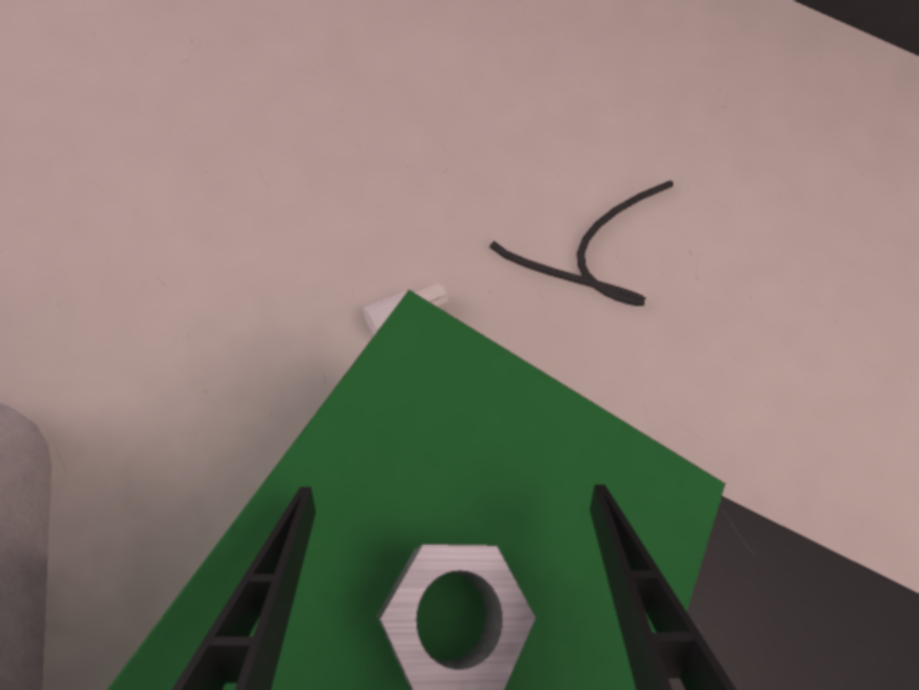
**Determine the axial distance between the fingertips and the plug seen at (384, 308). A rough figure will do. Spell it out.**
one hundred forty-four millimetres

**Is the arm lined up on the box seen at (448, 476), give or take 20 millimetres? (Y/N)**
Y

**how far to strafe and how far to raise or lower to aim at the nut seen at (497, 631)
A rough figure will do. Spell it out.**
right by ten millimetres; down by twenty-two millimetres

